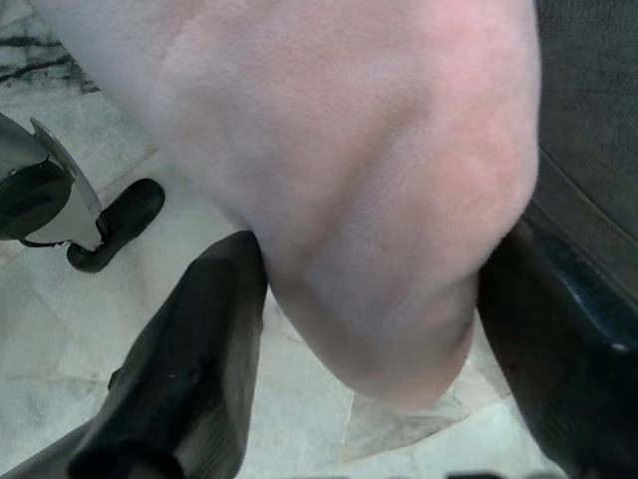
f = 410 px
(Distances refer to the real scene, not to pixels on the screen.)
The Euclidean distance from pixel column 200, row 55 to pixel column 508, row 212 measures 5.8 centimeters.
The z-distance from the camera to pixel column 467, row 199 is 6.5 centimeters.
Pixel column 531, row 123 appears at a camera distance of 7.0 centimeters.
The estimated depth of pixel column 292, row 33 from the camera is 6.0 centimeters.
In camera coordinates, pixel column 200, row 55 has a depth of 6.5 centimeters.
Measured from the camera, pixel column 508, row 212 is 6.7 centimeters away.
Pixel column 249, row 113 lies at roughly 6.6 centimeters from the camera.
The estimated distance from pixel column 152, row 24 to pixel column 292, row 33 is 2.5 centimeters.
